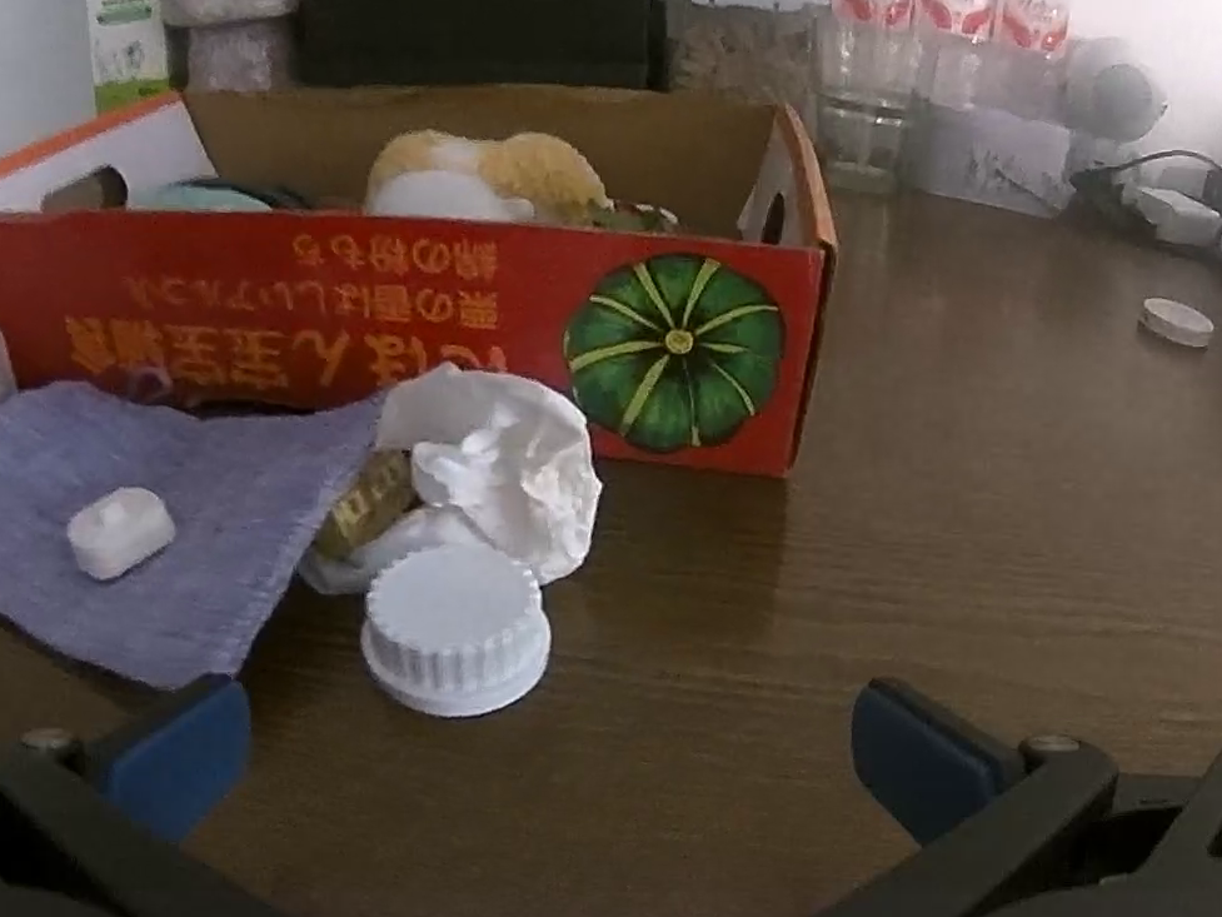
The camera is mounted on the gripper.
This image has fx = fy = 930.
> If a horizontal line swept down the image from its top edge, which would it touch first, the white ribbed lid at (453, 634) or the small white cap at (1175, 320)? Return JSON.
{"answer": "the small white cap"}
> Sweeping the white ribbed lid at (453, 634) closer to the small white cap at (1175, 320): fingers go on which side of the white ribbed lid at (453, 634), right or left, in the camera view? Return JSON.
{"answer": "left"}
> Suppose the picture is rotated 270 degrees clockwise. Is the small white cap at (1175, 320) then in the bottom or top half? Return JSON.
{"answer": "top"}
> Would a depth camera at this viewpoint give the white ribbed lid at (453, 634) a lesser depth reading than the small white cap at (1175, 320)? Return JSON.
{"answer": "yes"}
